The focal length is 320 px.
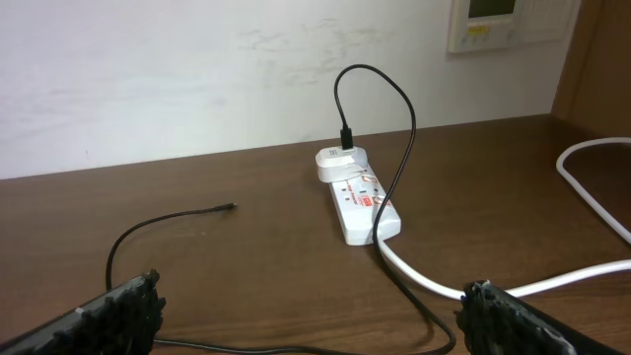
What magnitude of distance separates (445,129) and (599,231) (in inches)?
12.89

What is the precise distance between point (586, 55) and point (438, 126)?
0.913ft

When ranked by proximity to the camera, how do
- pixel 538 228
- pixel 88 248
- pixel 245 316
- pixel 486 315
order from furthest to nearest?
pixel 88 248
pixel 538 228
pixel 245 316
pixel 486 315

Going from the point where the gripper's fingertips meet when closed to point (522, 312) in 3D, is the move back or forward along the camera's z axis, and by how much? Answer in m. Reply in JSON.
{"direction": "back", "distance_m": 0.024}

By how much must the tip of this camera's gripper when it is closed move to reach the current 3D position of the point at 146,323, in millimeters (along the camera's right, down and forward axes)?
(-46, 6, -7)

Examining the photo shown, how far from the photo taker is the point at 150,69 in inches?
21.13

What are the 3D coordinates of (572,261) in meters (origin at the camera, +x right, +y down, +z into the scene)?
(0.259, 0.085, 0.317)

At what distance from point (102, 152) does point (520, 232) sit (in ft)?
2.229

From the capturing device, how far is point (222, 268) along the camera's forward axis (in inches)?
13.70

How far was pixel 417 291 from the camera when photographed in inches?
11.82

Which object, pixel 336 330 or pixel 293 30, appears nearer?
pixel 336 330

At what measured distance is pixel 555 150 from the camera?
522 mm

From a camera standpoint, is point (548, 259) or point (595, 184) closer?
point (548, 259)

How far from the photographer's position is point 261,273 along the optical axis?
1.107 ft

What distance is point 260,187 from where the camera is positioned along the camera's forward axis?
1.615 feet

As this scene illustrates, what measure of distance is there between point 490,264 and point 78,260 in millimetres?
464

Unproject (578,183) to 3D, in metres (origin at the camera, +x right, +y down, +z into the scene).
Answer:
(0.354, 0.009, 0.422)

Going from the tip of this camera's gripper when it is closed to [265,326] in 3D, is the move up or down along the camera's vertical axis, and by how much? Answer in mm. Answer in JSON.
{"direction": "down", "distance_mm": 97}

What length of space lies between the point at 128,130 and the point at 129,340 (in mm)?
591

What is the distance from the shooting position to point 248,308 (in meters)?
0.301

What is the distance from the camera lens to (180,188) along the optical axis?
50.9 cm

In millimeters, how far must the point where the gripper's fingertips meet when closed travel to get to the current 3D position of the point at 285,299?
227

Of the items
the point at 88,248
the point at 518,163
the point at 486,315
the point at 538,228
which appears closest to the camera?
the point at 486,315

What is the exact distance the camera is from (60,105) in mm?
545

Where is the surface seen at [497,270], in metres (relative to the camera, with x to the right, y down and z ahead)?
(0.183, 0.093, 0.314)

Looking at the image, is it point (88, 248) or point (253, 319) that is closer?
point (253, 319)

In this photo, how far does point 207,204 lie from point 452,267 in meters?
0.329
